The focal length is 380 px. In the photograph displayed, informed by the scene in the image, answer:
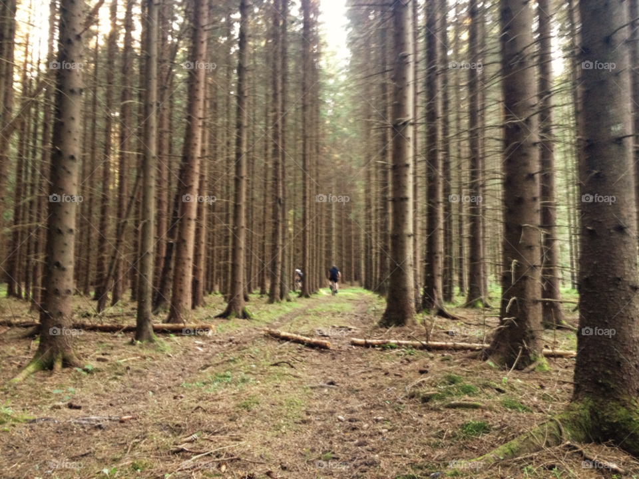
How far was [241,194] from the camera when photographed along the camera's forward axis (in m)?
13.6

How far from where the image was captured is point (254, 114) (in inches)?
742

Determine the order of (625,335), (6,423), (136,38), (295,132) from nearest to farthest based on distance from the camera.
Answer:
(625,335) → (6,423) → (136,38) → (295,132)

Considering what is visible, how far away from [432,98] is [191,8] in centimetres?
865

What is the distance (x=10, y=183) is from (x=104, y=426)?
32.5ft

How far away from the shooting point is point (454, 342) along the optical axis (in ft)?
26.2

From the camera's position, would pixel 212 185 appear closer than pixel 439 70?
No

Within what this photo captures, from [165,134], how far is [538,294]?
12.9 meters

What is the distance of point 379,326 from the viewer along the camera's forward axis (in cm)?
1017

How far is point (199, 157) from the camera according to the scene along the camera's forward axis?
438 inches

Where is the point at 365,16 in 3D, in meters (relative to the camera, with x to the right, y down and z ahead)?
(2.08, -10.04, 17.19)

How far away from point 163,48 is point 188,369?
12.3 metres

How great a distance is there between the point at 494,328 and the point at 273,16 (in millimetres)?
16546

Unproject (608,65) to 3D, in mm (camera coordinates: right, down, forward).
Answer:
(2769, -1667, 3662)

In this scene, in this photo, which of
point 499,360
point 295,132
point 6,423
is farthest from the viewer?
point 295,132

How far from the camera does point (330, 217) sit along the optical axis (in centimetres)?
3512

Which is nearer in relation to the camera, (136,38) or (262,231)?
(136,38)

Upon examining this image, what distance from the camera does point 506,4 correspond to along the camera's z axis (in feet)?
20.6

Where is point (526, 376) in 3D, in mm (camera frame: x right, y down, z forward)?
(2930, 1939, 5422)

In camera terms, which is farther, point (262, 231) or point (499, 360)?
point (262, 231)

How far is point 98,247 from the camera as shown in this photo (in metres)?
14.7

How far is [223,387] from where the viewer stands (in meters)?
6.02

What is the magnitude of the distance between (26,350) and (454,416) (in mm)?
7603
